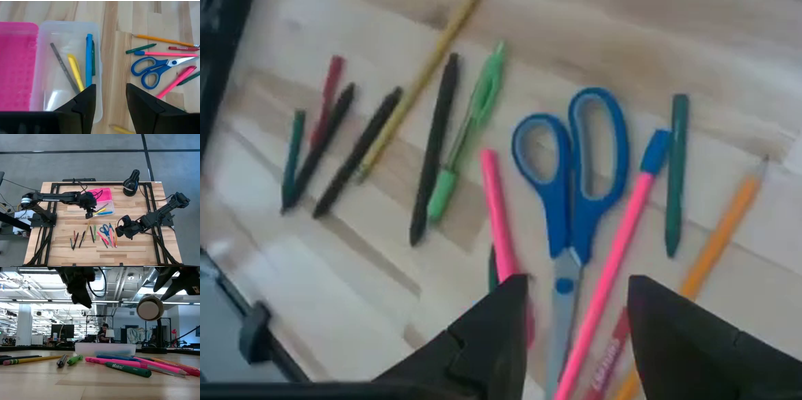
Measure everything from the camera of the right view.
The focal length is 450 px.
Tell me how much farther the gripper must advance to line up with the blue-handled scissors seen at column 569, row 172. 166 millimetres
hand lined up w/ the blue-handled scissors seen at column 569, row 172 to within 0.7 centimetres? no
